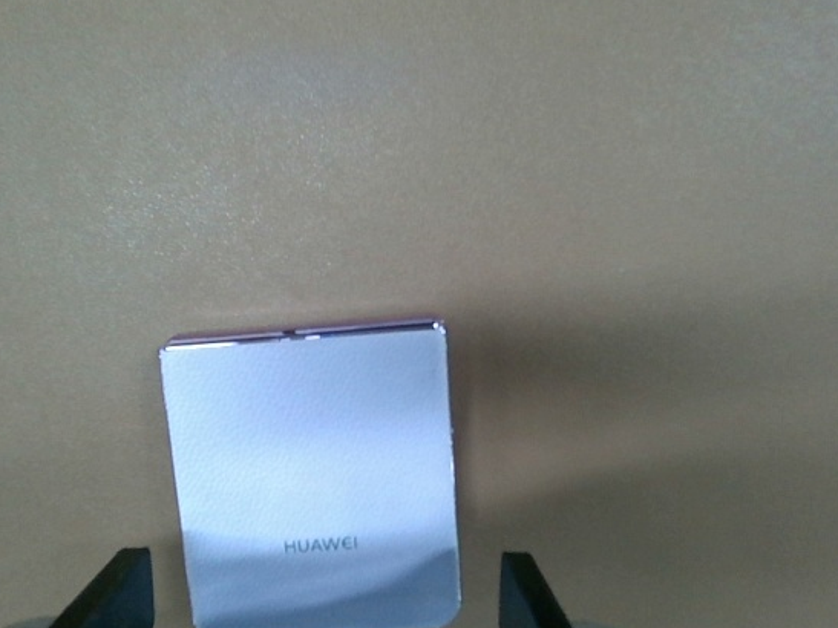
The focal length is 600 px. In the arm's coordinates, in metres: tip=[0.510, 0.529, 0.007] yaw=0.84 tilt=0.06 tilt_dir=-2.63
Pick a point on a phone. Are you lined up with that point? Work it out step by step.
Phone: at (313, 481)
Spot straight below the gripper: (332, 567)
Offset right in the picture: about -0.004 m
Offset up in the picture: about 0.026 m
Picture right, in the arm's axes = (cos(yaw), sin(yaw)) = (cos(0.84), sin(0.84)) = (0.667, 0.745)
Picture up, in the arm's axes = (-sin(yaw), cos(yaw)) = (-0.745, 0.667)
Move = offset right * picture right + offset up * picture up = -0.004 * (0.667, 0.745) + 0.026 * (-0.745, 0.667) = (-0.022, 0.014) m
New position = tip + move = (0.510, 0.529) + (-0.022, 0.014) = (0.488, 0.543) m
Distance to move = sqrt((-0.022)^2 + 0.014^2) = 0.026 m
Lined up (within 0.02 m)? 0.026 >= 0.02, so no
